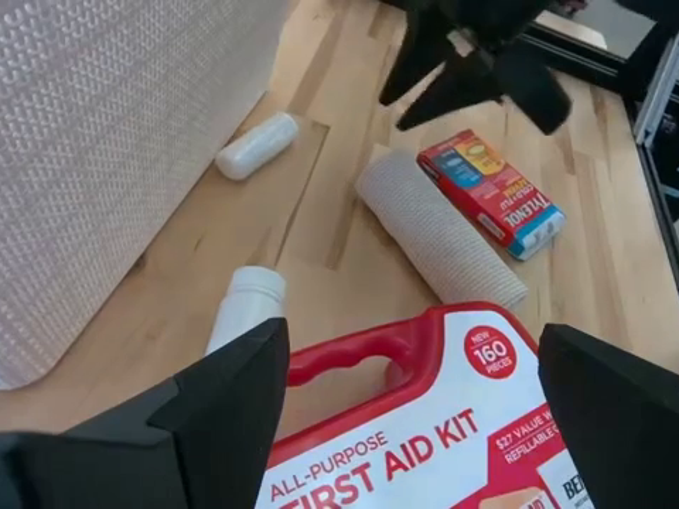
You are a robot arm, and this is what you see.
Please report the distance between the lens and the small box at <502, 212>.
40.4 centimetres.
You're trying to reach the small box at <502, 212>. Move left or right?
Right.
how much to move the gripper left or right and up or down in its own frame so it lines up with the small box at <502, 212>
Right by 10.3 centimetres; down by 4.4 centimetres.
